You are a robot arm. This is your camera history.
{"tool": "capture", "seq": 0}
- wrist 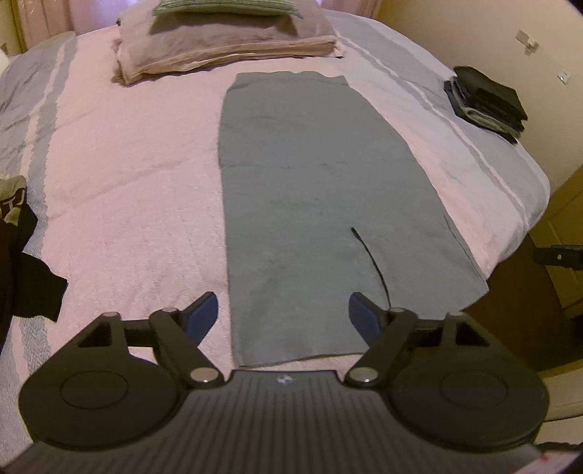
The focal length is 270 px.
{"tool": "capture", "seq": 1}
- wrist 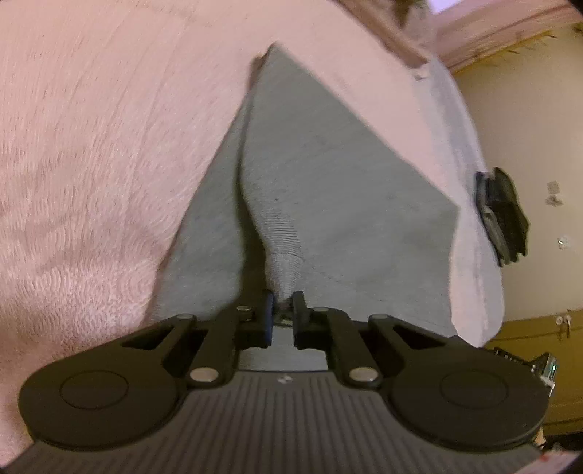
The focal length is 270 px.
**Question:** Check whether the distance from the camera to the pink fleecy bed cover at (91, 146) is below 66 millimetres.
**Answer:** nope

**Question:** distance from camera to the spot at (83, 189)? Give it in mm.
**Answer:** 130 millimetres

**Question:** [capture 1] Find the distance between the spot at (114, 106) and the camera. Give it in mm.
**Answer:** 150 millimetres

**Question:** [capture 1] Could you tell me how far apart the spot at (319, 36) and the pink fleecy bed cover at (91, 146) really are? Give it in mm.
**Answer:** 403 millimetres

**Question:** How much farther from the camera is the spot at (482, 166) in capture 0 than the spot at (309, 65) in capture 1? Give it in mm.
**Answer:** 286 millimetres

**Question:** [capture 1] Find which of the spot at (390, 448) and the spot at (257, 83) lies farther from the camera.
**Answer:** the spot at (257, 83)

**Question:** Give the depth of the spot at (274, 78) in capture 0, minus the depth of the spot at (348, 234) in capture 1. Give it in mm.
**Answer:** 401 millimetres

